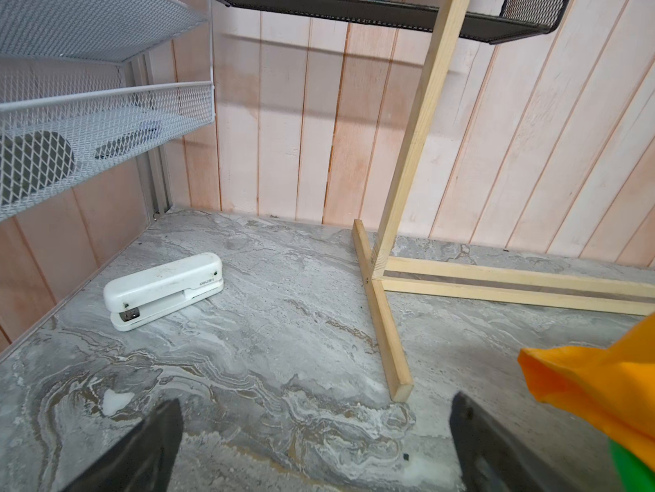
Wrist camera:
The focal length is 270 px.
- lens-to-white stapler at (162, 289) distance: 9.6 inches
- the spot at pixel (544, 427) camera range: 8.9 inches
- the spot at pixel (299, 330) depth (from camera): 10.5 inches
- the spot at pixel (99, 334) camera depth: 9.0 inches
- 3D dist the spot at pixel (39, 256) to the white stapler at (162, 289): 7.2 inches
